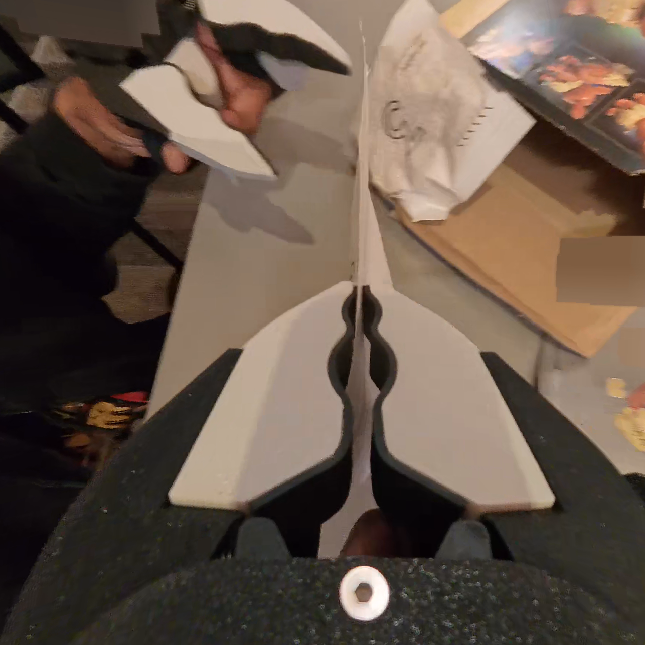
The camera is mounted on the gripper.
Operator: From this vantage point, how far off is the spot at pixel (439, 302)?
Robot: Around 12.3 in.
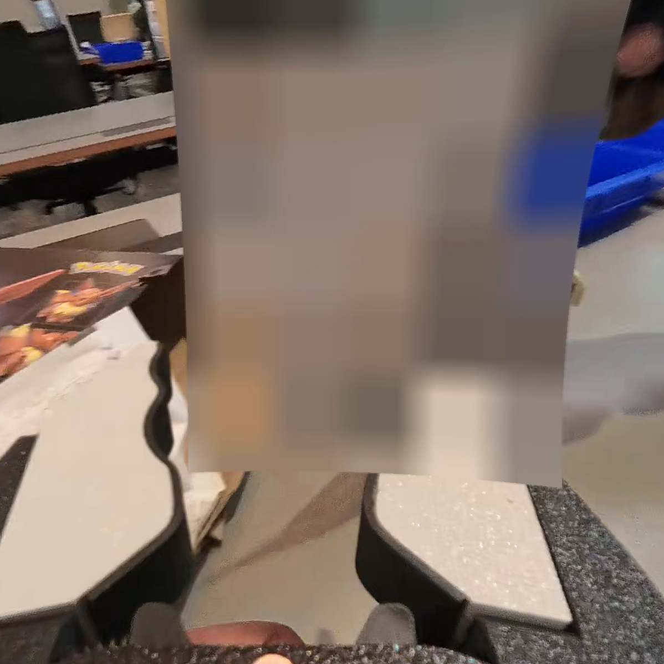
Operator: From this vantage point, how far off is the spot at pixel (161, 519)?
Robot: Around 2.6 in.
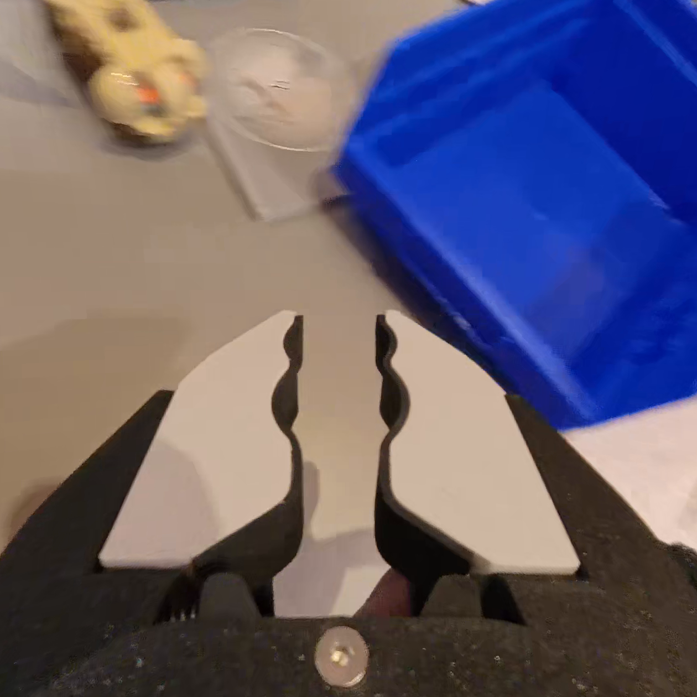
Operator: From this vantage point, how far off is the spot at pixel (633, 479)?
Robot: Around 9.8 in.
